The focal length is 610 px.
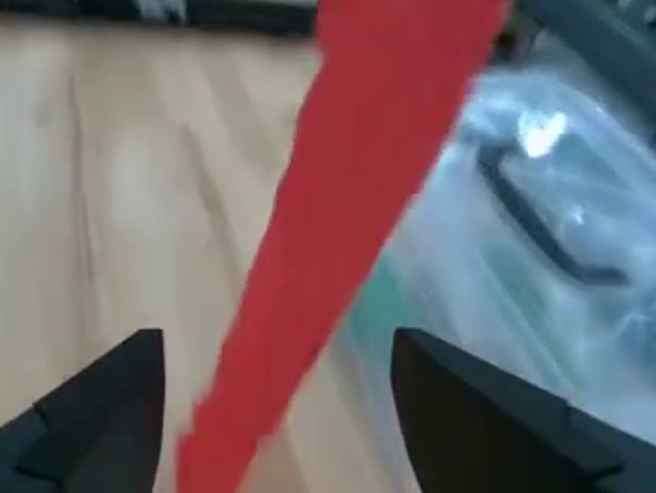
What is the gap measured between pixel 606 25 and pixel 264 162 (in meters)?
1.129

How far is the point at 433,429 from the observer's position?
0.093 metres

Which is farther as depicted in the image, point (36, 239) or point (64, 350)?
point (36, 239)

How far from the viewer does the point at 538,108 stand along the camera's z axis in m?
0.423

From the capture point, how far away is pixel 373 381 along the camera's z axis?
416 millimetres

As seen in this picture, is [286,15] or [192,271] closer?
[192,271]

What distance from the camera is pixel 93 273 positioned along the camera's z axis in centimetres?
39.7

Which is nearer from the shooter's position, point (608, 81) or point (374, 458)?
point (374, 458)

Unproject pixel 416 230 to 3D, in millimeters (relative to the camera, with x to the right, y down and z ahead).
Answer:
(45, -8, 333)

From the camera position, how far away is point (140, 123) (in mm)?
520

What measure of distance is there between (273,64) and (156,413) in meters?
0.610

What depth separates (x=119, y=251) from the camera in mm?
419

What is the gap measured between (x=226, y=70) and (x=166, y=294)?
0.303 metres

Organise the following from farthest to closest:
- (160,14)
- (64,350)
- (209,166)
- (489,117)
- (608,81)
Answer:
(608,81), (160,14), (209,166), (489,117), (64,350)

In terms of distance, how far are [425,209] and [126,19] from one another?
0.455 m

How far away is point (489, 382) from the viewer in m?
0.086

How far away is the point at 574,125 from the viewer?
0.421m

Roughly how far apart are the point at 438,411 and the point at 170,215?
0.396m

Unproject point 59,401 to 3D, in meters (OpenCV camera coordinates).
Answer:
(-0.033, 0.019, 0.070)

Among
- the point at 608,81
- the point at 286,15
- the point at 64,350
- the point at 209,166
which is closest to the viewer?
the point at 64,350

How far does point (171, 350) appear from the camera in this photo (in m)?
0.380

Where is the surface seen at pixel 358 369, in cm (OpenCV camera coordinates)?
(1.9, 8.4, 42.2)

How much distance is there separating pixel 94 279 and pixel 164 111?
207 mm
